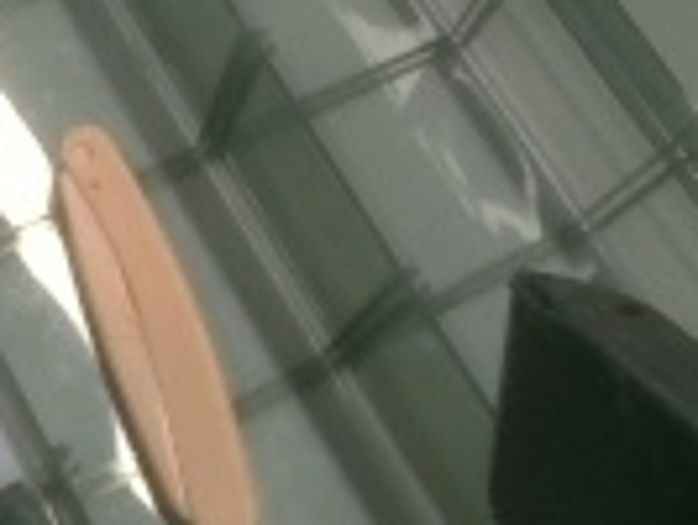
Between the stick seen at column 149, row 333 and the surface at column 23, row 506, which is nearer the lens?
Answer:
surface at column 23, row 506
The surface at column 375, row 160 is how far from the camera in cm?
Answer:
23.8
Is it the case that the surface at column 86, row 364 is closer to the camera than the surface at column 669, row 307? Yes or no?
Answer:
Yes
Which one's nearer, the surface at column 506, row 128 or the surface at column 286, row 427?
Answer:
surface at column 286, row 427
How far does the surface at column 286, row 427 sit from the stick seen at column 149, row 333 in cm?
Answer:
3.1
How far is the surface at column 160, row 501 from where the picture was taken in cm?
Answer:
19.5
